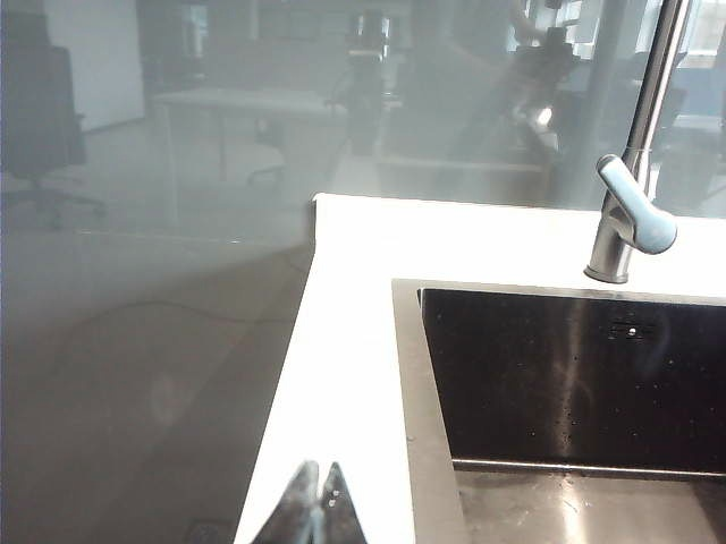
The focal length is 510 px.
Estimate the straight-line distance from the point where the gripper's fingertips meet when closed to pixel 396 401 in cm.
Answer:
21.5

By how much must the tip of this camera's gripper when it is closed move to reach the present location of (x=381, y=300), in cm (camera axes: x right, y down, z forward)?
(1.7, -1.4, 35.9)

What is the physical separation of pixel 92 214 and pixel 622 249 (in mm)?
605

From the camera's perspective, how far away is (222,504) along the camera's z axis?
780 mm

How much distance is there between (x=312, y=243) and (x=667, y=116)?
0.45 metres

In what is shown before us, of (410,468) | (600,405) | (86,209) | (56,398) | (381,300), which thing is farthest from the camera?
(56,398)

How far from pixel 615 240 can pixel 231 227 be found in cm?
43.8

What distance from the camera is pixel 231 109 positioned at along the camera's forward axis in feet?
1.93

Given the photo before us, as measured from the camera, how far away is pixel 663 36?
48.2 cm

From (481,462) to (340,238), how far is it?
30.3 centimetres

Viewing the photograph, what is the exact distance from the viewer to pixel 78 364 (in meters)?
0.69

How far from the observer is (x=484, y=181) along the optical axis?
628 mm

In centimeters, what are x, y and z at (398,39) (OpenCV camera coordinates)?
(2.9, -25.9, 57.0)

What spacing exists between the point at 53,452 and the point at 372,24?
2.355 feet

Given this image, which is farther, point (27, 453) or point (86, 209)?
point (27, 453)

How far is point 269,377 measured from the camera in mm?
706

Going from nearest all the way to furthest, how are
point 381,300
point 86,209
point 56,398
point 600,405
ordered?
point 381,300 → point 600,405 → point 86,209 → point 56,398

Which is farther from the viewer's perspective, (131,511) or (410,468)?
(131,511)

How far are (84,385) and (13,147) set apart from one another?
1.040 ft

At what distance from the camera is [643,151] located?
1.703 ft

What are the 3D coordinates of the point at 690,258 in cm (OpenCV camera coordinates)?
(39.3, -1.8, 64.1)

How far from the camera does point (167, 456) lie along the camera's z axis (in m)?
0.75

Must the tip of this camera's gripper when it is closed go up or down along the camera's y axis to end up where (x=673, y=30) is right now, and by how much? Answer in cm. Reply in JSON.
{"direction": "up", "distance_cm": 26.2}

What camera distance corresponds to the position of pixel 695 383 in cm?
53.3

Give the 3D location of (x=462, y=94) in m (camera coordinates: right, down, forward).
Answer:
(0.103, -0.205, 0.592)

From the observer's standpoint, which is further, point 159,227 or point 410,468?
point 159,227

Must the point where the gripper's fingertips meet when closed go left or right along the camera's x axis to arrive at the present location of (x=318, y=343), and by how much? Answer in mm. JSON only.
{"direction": "left", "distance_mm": 29}
